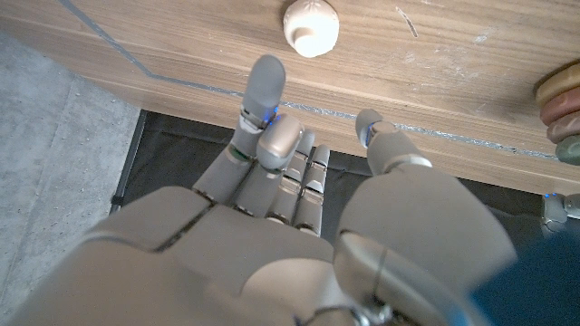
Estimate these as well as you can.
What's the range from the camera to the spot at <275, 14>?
The distance between the lens and the spot at <275, 14> is 18.5cm.
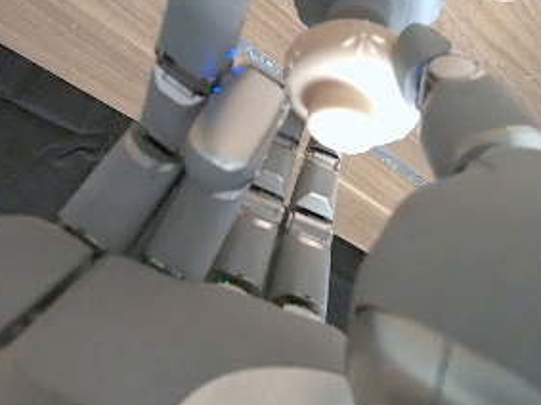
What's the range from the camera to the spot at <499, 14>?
The distance between the lens and the spot at <499, 14> is 25.3cm.
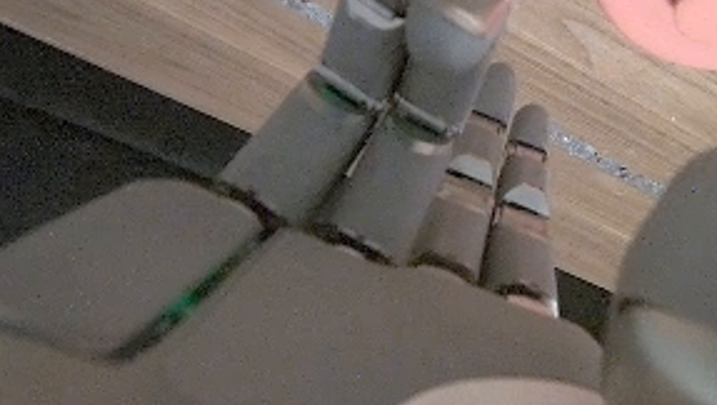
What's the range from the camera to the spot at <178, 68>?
The distance between the lens and the spot at <178, 68> is 47.3cm.
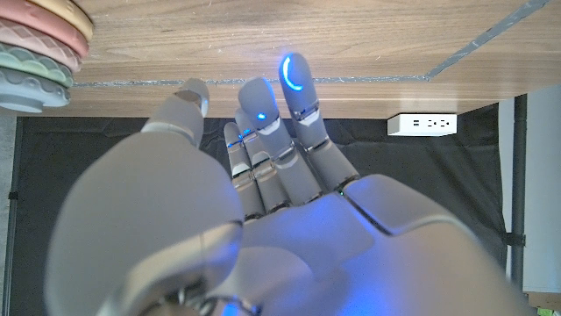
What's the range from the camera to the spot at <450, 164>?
The distance between the lens and the spot at <450, 164> is 53.2cm.
